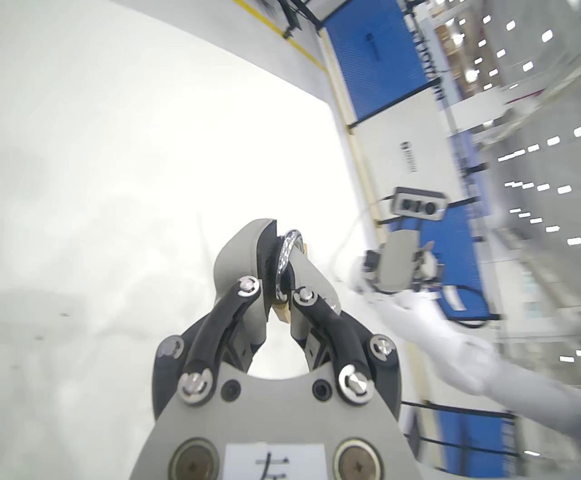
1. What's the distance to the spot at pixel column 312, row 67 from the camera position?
2.64 metres
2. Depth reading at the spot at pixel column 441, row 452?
3.22 metres
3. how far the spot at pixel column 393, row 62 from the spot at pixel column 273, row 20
1.65 metres
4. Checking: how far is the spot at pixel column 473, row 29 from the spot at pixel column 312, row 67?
2.21 metres
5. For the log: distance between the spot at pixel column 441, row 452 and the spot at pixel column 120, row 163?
5.45 metres
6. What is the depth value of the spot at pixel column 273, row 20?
2.07 metres
